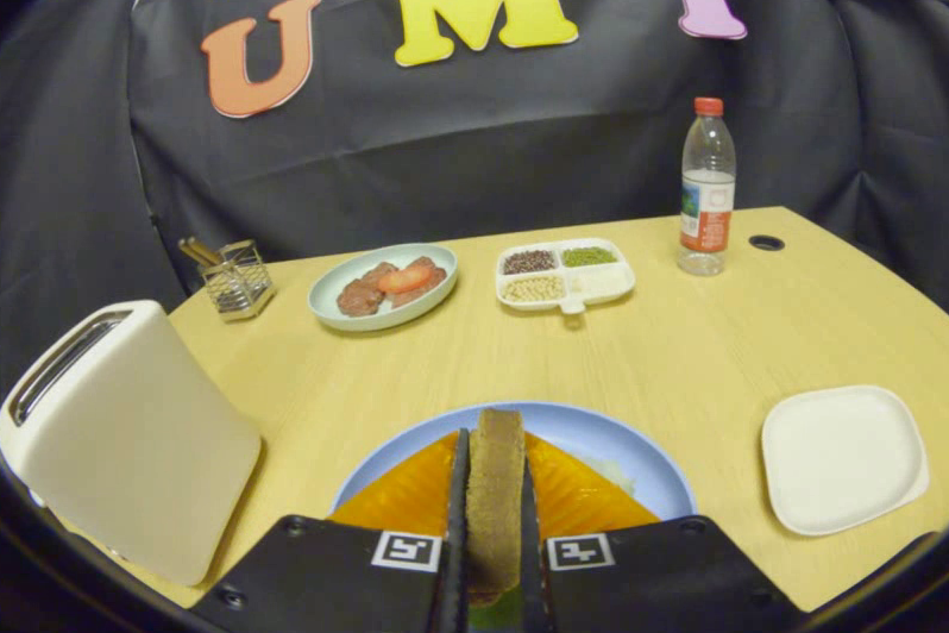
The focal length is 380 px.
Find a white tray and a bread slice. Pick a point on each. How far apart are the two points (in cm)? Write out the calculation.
White tray: at (594, 284), depth ≈ 41.9 cm
Bread slice: at (482, 507), depth ≈ 8.8 cm
Offset in the image plane ≈ 11.8 cm
Depth offset = 41.9 − 8.8 = 33.1 cm
Distance = √(offset in the image plane² + depth offset²) = √(11.8² + 33.1²) = 35.1 cm
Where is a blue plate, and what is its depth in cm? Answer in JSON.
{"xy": [598, 439], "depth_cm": 21.9}
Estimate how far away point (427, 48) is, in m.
0.59
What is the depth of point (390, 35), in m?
0.58
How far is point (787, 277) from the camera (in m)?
0.39
